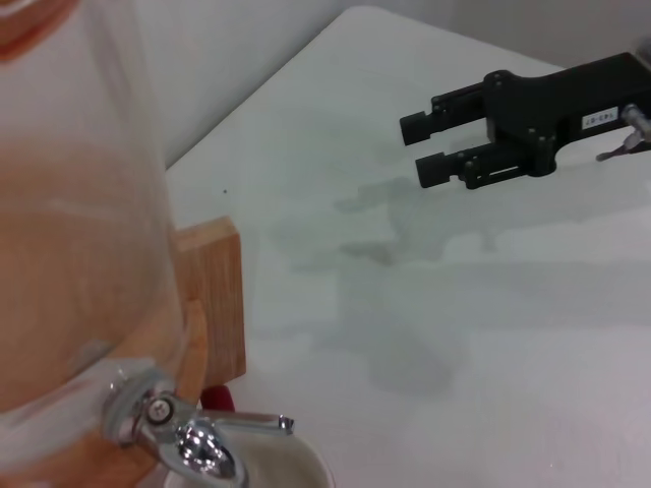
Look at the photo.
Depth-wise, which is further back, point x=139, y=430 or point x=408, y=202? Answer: point x=408, y=202
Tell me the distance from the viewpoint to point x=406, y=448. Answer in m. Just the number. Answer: 0.38
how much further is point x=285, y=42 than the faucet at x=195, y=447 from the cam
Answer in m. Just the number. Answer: 0.40
